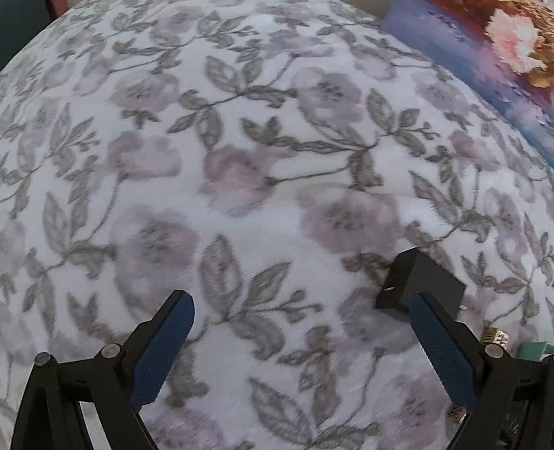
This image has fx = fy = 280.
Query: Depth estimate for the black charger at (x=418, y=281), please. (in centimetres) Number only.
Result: 14.5
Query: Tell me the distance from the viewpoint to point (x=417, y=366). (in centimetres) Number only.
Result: 15.5
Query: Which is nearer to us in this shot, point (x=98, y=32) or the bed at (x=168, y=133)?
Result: bed at (x=168, y=133)
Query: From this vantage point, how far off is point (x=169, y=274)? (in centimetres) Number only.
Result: 16.4
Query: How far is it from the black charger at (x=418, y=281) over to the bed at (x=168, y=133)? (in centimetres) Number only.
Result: 20.5
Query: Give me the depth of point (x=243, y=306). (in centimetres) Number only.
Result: 16.2
